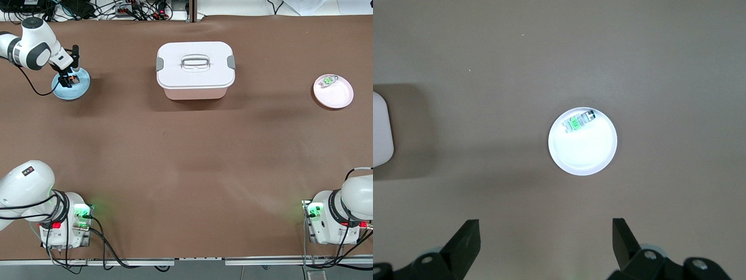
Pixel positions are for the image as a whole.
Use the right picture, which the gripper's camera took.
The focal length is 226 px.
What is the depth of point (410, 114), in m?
0.61
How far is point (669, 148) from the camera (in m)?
0.63
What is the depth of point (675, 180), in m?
0.64
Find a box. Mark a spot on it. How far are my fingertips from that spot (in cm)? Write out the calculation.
Where the fingertips would meet: at (546, 223), depth ≈ 16.4 cm
Box: at (379, 132), depth ≈ 55.0 cm
Forward = object depth - fingertip depth = 55.0 - 16.4 = 38.6 cm
Right of the fingertips ≈ -43.5 cm
Down from the fingertips ≈ -8.1 cm
Total distance = sqrt(forward^2 + right^2 + down^2) = sqrt(38.6^2 + (-43.5)^2 + (-8.1)^2) = 58.7 cm
